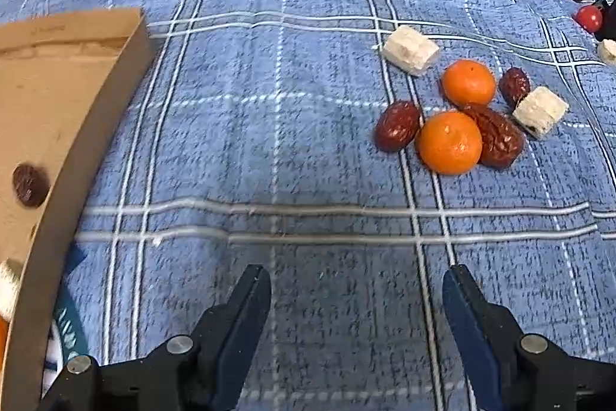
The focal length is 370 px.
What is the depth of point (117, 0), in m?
0.233
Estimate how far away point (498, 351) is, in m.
0.072
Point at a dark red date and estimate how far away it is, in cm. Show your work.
Position in the image: (400, 122)
Opposite edges: (381, 116), (413, 137)
Size in pixels = sqrt((413 - 381)^2 + (137 - 116)^2) = 38 px
Physical size: about 2.0 cm
Distance = focal length * physical size / size in pixels = 370 * 2.0 / 38 = 19.5 cm
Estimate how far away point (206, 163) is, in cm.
17.8
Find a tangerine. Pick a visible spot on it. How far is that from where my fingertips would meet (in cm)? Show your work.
Where the fingertips would meet: pixel (357, 270), depth: about 13.1 cm
Tangerine: pixel (449, 138), depth: about 17.7 cm
Forward = object depth - fingertip depth = 17.7 - 13.1 = 4.6 cm
Right of the fingertips: about 4.6 cm
Down from the fingertips: about -5.3 cm
Straight-line distance = sqrt(forward^2 + right^2 + down^2) = sqrt(4.6^2 + 4.6^2 + (-5.3)^2) = 8.4 cm
